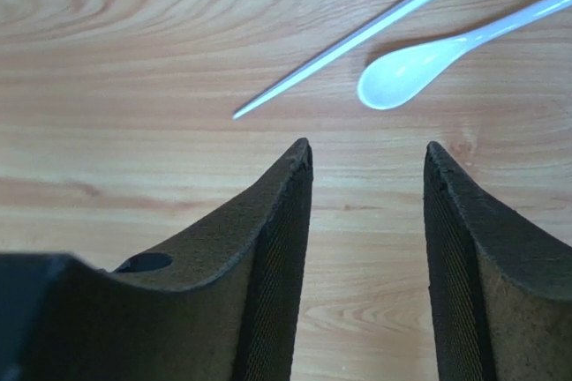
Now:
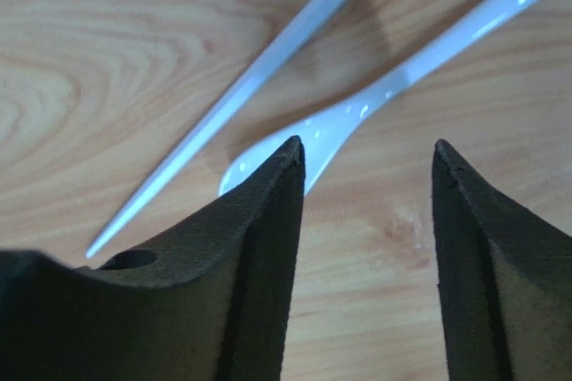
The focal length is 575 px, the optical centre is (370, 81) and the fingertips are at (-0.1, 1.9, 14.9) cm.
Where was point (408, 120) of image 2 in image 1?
[491, 61]
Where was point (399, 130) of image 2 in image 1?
[482, 68]
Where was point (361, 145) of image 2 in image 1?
[455, 73]
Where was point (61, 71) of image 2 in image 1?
out of view
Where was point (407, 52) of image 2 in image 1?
[505, 12]
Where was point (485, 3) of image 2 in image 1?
out of view
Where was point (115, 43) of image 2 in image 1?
out of view
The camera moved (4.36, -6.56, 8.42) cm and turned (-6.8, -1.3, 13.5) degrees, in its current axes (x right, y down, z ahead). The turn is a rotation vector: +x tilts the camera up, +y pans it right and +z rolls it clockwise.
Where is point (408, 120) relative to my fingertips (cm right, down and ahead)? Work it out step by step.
Same point in image 1: (491, 61)
Lens distortion: small
With the camera's turn undone = (491, 61) rotated by (6.8, 1.3, -13.5) degrees = (490, -38)
Disparity in y = -38 − 120 = -158 px
Pixels from centre = -38 − 81 = -119 px
Depth = (focal length × move down − pixels from centre × move ahead) / disparity = (575 × (-6.56) − (-119) × 8.42) / (-158) = (-3772 − (-1001.98)) / (-158) = -2770.02 / (-158) = 17.5 cm
Right of the camera = (x − centre x) × depth / focal length = (408 − 370) × 17.5 / 575 = 1.2 cm
Down from the camera = (y − centre y) × depth / focal length = (120 − 81) × 17.5 / 575 = 1.2 cm
From the fingertips = (right, down, depth) − fingertips = (1.2, 1.2, 17.5) − (-0.1, 1.9, 14.9) = (1.3, -0.7, 2.6) cm
Would the fingertips close on that exact spot? no
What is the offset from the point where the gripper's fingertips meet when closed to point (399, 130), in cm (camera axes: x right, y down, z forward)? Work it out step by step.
Same point in image 1: (482, 68)
Lens distortion: small
With the camera's turn undone = (482, 68) rotated by (6.8, 1.3, -13.5) degrees = (483, -28)
Disparity in y = -28 − 130 = -158 px
Pixels from centre = -28 − 81 = -109 px
Depth = (focal length × move down − pixels from centre × move ahead) / disparity = (575 × (-6.56) − (-109) × 8.42) / (-158) = (-3772 − (-917.78)) / (-158) = -2854.22 / (-158) = 18.1 cm
Right of the camera = (x − centre x) × depth / focal length = (399 − 370) × 18.1 / 575 = 0.9 cm
Down from the camera = (y − centre y) × depth / focal length = (130 − 81) × 18.1 / 575 = 1.5 cm
From the fingertips = (right, down, depth) − fingertips = (0.9, 1.5, 18.1) − (-0.1, 1.9, 14.9) = (1.0, -0.4, 3.2) cm
Would the fingertips close on that exact spot? no
